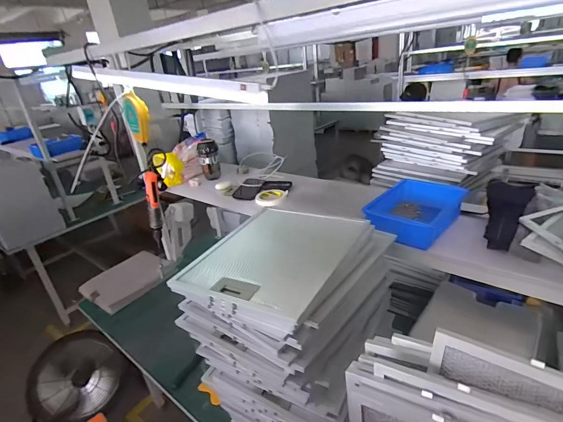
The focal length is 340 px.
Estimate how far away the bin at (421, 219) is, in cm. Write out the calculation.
Endpoints: (452, 185), (398, 242)
True span ≈ 20.6 cm
Span in the image = √((452 - 398)² + (242 - 185)²) = 79 px
Distance from the camera = focal length · true span / span in the image = 340 · 20.6 / 79 = 88.7 cm
